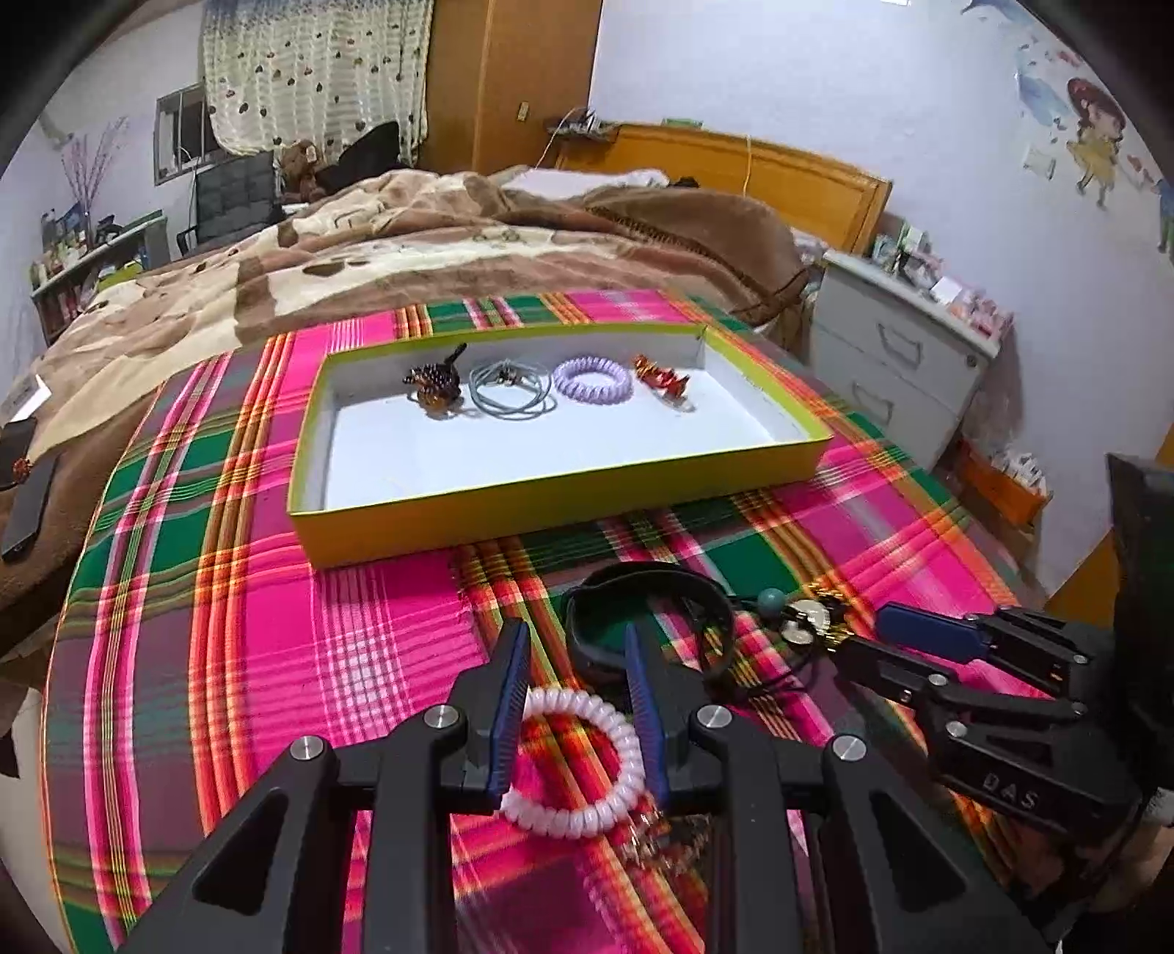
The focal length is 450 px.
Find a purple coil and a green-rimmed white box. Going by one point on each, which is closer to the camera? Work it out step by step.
Purple coil: pixel (569, 372), depth ≈ 29.7 cm
Green-rimmed white box: pixel (389, 478), depth ≈ 21.6 cm
Depths: 21.6 < 29.7
Closer to the camera: green-rimmed white box
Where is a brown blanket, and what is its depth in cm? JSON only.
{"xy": [401, 240], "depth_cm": 79.5}
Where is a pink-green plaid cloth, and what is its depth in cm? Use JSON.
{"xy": [205, 647], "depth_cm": 13.4}
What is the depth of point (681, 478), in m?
0.21
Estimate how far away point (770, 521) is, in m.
0.23
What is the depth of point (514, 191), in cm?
122.7
